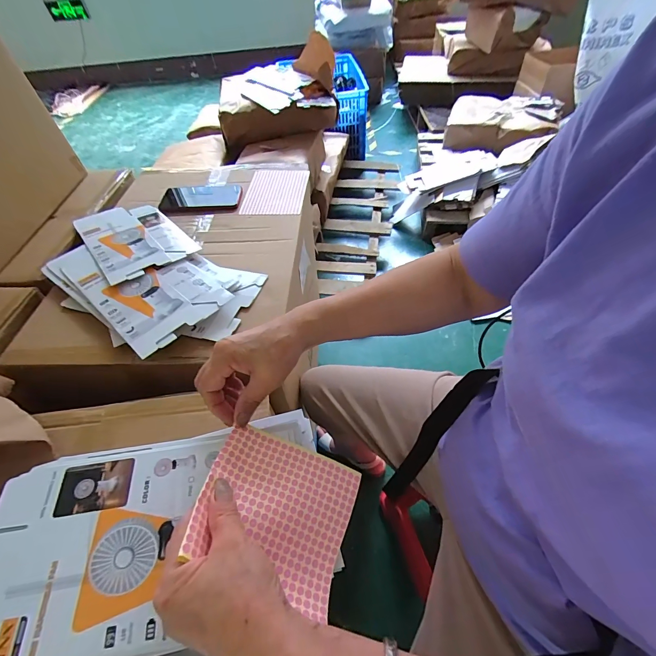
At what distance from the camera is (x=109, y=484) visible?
308 mm

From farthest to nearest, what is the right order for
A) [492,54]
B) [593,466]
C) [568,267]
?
[492,54] > [568,267] > [593,466]

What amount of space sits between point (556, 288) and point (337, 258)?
1.305 m

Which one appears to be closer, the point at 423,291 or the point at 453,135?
the point at 423,291

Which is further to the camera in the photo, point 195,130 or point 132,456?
point 195,130

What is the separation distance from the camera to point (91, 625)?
25.2 centimetres

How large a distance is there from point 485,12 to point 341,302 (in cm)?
269.5

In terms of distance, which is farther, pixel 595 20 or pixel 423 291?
pixel 595 20

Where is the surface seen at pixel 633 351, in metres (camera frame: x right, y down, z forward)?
(0.153, 0.012, 0.168)

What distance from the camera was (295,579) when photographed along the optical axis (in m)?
0.267

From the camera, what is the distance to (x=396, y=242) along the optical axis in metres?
1.659

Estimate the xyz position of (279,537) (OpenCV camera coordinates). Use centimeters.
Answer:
(-4.0, 17.1, 27.6)

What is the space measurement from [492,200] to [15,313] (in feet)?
5.718

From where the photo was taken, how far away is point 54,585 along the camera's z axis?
0.874 ft

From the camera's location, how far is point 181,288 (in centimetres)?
50.9

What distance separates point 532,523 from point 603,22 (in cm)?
233.6

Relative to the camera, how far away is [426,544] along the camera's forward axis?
0.892 metres

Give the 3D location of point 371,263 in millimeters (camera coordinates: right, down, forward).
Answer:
(178, -269, 1398)

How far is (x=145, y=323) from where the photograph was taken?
1.521 ft

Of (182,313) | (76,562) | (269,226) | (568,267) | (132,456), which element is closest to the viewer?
(568,267)

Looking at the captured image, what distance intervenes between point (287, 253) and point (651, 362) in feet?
1.693

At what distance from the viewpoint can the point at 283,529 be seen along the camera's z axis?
0.917 ft

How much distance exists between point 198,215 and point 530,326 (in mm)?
655
